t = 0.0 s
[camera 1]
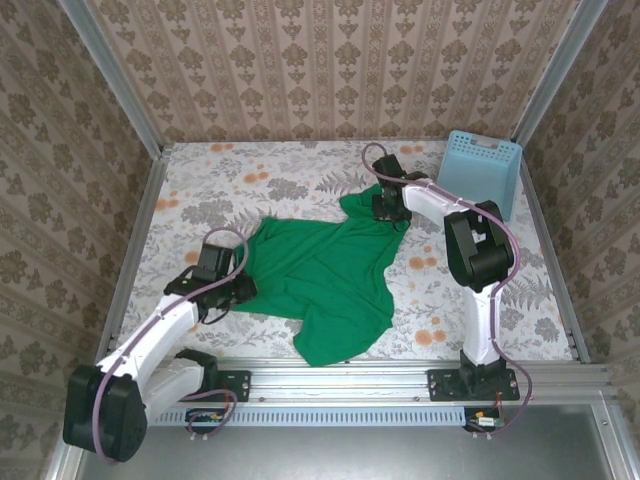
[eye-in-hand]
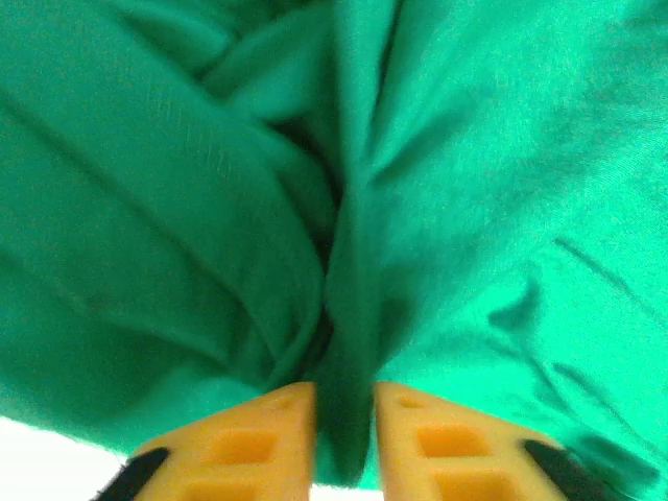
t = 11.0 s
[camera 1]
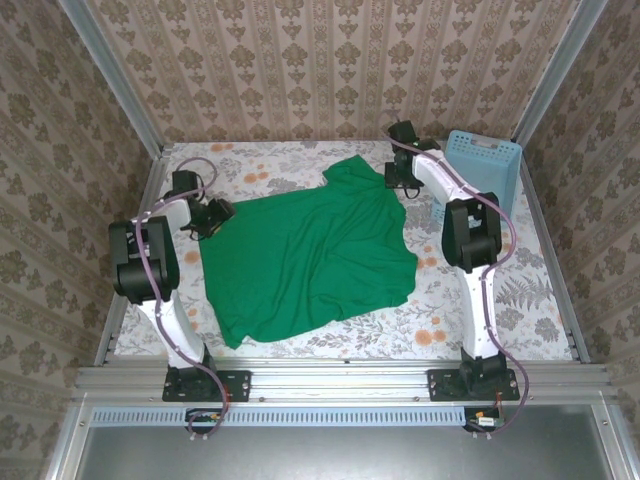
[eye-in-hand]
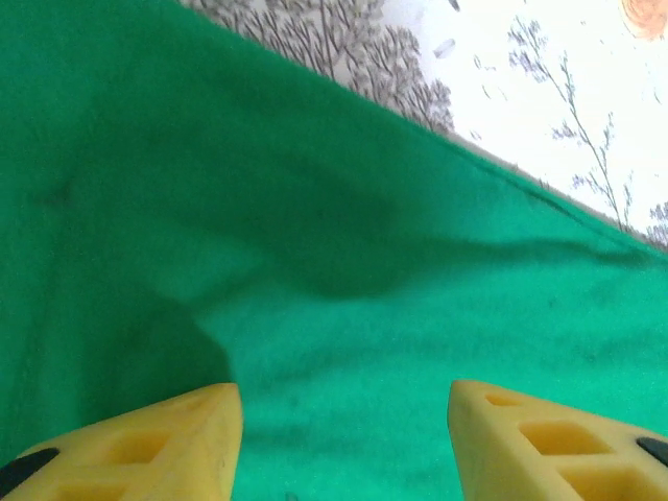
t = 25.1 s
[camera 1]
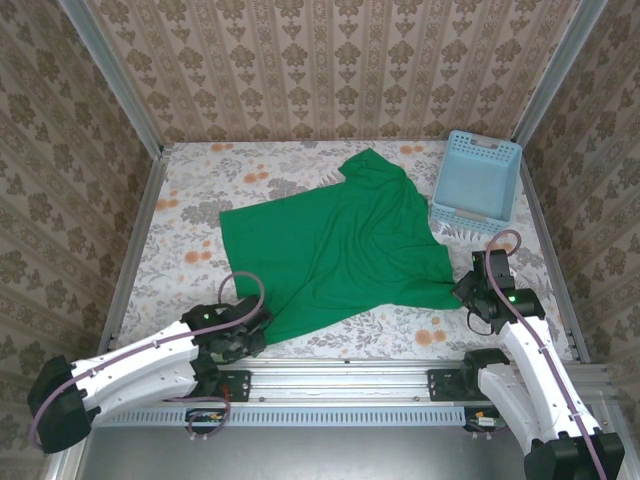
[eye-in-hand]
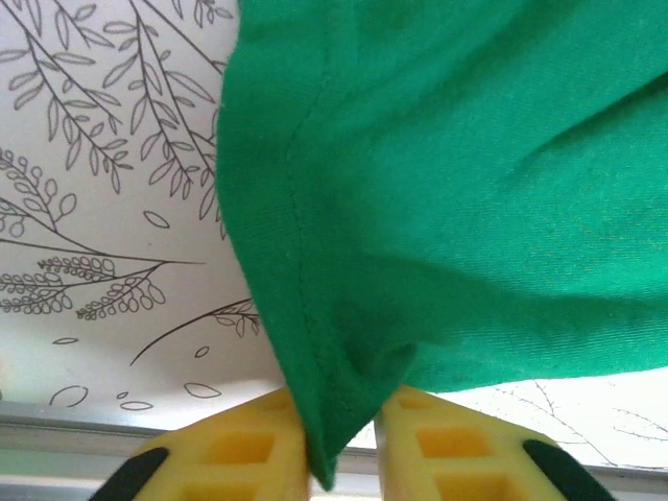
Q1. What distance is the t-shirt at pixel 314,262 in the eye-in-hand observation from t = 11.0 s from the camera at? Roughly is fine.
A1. Approximately 10 centimetres.

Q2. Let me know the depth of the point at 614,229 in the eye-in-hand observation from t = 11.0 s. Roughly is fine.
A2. Somewhere near 15 centimetres.

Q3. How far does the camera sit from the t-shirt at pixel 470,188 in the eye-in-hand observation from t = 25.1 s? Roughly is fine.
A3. Estimated at 9 centimetres.

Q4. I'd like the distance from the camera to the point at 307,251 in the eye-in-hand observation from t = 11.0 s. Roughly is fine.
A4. Roughly 10 centimetres.

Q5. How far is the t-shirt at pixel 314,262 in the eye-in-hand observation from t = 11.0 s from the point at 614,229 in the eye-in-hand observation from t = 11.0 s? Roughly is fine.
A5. Straight line: 12 centimetres.

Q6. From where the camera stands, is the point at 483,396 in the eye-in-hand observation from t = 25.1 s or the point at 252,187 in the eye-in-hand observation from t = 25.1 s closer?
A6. Should be the point at 252,187 in the eye-in-hand observation from t = 25.1 s.

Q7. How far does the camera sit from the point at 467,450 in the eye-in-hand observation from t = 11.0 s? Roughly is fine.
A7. The camera is 8 centimetres from the point at 467,450 in the eye-in-hand observation from t = 11.0 s.

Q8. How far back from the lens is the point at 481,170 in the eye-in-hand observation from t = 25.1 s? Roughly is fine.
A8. Its depth is about 9 centimetres.

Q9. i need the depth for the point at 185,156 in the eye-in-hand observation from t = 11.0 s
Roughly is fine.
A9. Estimated at 8 centimetres.

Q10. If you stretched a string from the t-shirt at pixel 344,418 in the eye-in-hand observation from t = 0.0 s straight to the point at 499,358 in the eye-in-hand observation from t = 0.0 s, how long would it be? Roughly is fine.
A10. 6 centimetres

